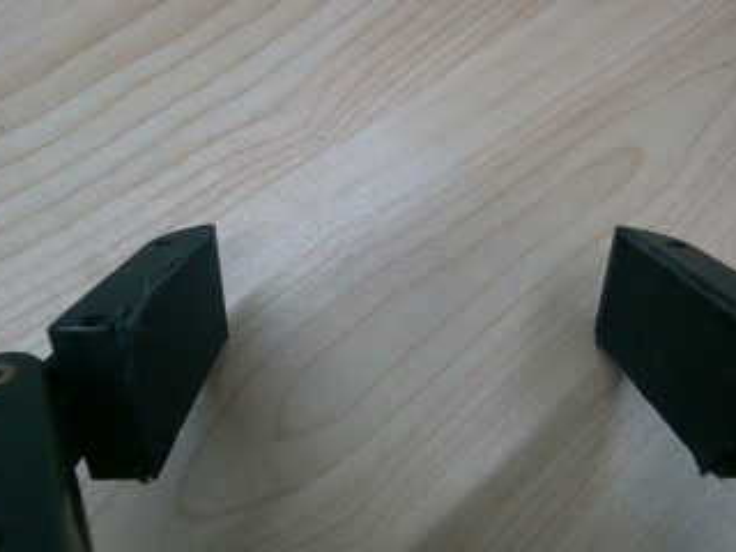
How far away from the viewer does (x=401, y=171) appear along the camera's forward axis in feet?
0.401

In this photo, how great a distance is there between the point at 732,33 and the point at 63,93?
0.187 m

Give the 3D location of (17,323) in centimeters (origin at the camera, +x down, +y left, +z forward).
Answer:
(1.0, 7.4, 10.7)

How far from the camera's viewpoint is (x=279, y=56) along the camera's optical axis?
13.7cm

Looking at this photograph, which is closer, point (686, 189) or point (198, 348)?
point (198, 348)

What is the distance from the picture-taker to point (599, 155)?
0.124m

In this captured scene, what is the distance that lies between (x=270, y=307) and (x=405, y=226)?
0.036 meters

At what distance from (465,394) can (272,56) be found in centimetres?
10.2

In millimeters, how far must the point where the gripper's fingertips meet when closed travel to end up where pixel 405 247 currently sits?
7

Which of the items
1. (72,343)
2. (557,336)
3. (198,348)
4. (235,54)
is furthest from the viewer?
(235,54)

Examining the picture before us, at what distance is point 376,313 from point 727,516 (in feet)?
0.255

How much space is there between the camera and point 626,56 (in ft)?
0.450

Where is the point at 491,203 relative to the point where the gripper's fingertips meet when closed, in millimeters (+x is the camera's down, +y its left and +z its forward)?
(-13, -22, 11)

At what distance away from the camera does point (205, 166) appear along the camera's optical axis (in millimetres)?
123

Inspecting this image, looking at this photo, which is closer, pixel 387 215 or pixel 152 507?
pixel 152 507

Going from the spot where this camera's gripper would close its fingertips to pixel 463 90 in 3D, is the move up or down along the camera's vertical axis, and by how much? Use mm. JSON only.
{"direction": "up", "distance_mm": 45}

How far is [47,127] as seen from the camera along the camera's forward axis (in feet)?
0.416

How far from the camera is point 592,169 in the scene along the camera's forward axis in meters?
0.122

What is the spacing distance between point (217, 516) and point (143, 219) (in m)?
0.067

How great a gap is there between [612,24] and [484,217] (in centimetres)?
7.8

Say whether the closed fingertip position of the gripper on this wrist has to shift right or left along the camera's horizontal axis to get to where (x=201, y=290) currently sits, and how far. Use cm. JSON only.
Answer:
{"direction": "left", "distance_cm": 3.6}

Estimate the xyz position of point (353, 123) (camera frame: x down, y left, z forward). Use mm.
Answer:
(-39, 4, 128)

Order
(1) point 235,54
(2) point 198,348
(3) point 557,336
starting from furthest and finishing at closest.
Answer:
1. (1) point 235,54
2. (3) point 557,336
3. (2) point 198,348

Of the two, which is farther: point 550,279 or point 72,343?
point 550,279

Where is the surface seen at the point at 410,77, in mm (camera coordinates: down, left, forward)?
(-54, -12, 134)

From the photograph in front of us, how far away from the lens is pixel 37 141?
0.411 ft

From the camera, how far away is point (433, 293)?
0.110 meters
